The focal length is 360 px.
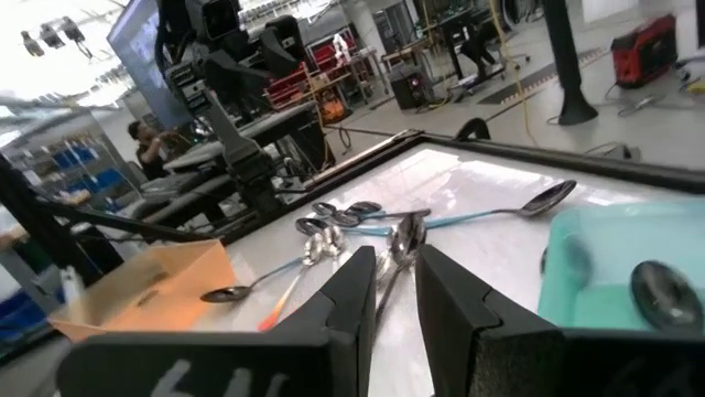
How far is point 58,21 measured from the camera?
4090mm

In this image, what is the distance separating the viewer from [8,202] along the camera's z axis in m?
0.593

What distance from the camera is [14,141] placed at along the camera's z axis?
4.159 m

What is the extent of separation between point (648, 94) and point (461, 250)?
10.034 feet

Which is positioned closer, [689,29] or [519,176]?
[519,176]

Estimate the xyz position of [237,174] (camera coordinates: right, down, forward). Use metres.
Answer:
(-0.233, -0.052, 0.693)

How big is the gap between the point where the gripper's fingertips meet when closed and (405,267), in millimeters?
301

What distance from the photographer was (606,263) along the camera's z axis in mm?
264

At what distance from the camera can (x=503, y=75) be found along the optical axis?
187.18 inches

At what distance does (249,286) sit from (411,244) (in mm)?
254

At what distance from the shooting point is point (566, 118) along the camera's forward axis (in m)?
2.731

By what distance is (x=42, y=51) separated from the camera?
4.091 meters

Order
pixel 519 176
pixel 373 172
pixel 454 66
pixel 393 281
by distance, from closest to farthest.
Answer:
1. pixel 393 281
2. pixel 519 176
3. pixel 373 172
4. pixel 454 66

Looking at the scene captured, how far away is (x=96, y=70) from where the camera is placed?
4346mm

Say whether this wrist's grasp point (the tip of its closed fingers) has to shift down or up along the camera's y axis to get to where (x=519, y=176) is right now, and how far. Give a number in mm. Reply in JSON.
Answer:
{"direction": "up", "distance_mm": 52}

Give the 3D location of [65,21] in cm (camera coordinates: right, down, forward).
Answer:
(-339.8, -209.6, 411.7)

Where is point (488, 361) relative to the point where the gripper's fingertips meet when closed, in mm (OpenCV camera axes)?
(10, 6, -54)

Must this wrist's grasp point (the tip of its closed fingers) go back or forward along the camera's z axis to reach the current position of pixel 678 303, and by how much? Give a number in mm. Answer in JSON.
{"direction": "forward", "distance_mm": 101}

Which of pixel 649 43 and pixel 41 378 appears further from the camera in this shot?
pixel 649 43

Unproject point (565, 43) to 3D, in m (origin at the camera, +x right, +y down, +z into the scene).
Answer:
(1.450, -1.099, 2.461)

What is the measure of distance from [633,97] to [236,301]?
3179 mm

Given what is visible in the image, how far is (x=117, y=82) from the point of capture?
176.24 inches

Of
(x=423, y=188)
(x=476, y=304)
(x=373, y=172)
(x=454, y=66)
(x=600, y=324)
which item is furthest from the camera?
(x=454, y=66)

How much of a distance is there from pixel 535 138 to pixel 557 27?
0.773 m

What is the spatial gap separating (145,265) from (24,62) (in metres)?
5.067

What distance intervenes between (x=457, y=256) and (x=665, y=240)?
0.179 m

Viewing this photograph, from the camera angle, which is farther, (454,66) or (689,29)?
(454,66)
